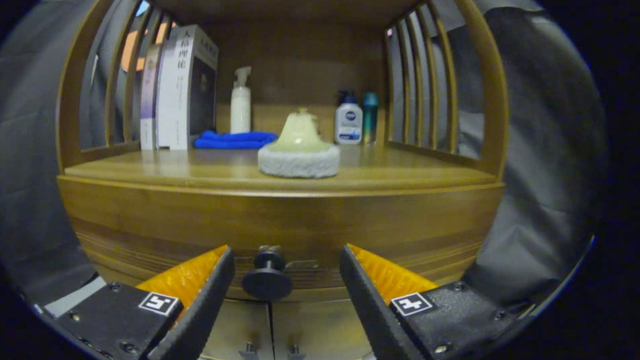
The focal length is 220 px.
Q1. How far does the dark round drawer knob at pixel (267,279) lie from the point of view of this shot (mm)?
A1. 131 mm.

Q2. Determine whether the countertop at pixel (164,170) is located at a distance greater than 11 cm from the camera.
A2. Yes.

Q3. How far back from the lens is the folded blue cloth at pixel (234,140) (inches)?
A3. 13.4 in.

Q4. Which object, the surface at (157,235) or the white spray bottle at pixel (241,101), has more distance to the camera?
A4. The white spray bottle at pixel (241,101).

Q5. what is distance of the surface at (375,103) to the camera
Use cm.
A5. 47.0 cm.

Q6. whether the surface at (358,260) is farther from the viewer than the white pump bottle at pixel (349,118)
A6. No.

